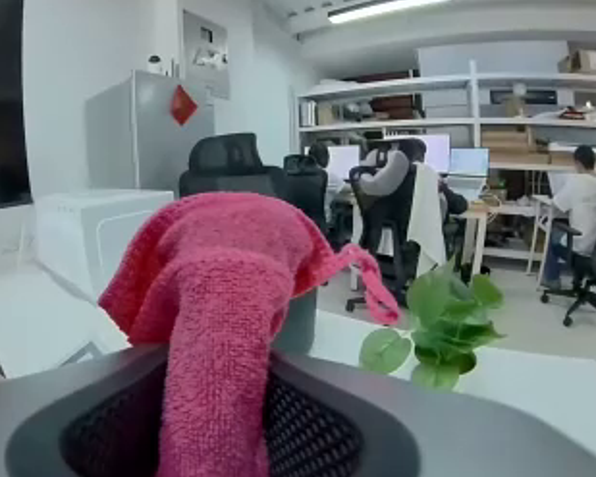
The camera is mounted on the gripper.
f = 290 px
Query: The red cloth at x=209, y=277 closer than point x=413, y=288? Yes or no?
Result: yes
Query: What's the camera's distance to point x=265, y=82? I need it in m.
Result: around 2.73 m
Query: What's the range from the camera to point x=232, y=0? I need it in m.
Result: around 1.85 m
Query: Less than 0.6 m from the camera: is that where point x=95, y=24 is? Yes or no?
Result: no
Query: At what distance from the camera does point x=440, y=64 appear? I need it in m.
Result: around 3.74 m
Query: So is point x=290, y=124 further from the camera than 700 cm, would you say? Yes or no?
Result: no
